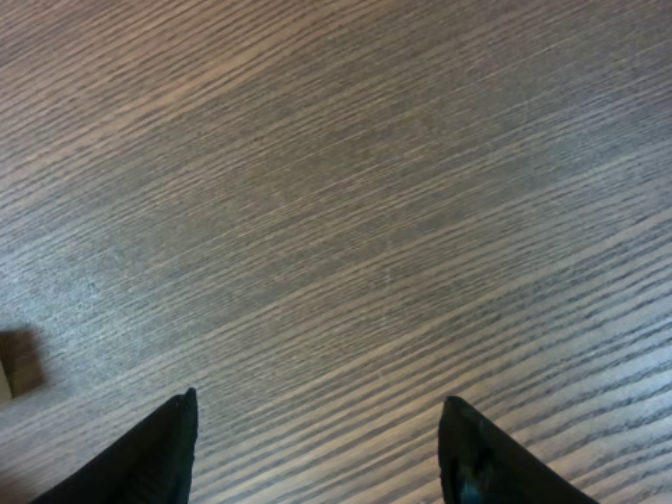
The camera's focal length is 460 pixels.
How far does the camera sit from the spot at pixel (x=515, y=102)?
Around 17.7 cm.
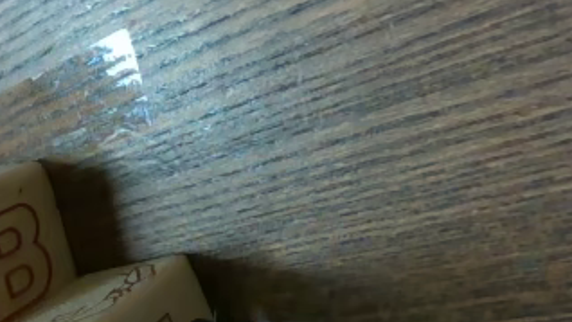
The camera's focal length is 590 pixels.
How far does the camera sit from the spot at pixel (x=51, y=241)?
Around 11.3 cm.
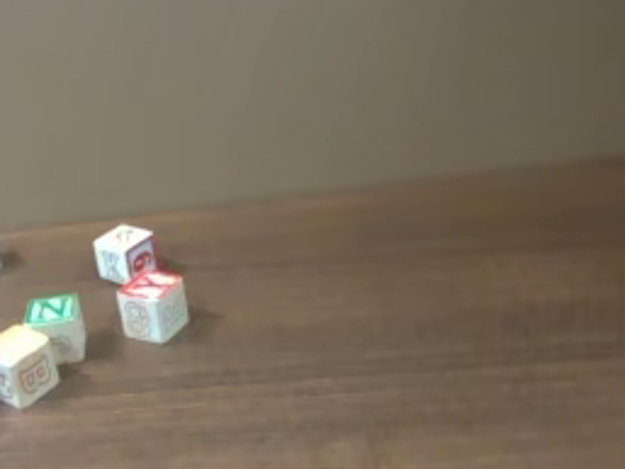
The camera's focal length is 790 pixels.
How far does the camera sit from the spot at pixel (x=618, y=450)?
Around 36.9 cm.
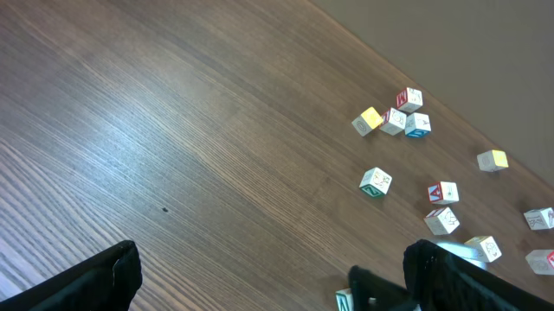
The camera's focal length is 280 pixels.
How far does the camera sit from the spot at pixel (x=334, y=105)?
Around 46.6 cm.
